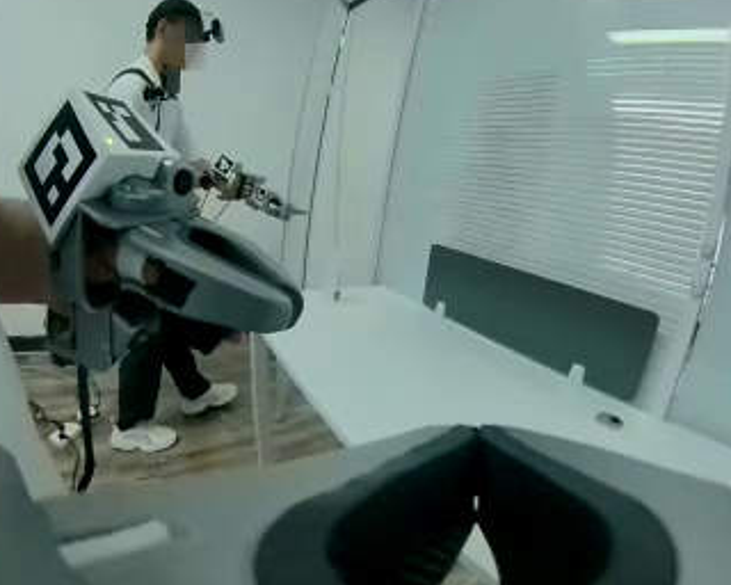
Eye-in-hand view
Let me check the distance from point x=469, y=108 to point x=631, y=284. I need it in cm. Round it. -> The distance is about 82 cm.
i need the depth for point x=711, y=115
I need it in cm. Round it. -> 44 cm.
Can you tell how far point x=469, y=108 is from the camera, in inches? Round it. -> That's 42 in.
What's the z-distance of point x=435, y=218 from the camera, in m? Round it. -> About 1.24 m.
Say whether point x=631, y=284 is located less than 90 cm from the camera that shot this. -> Yep
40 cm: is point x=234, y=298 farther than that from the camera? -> Nope
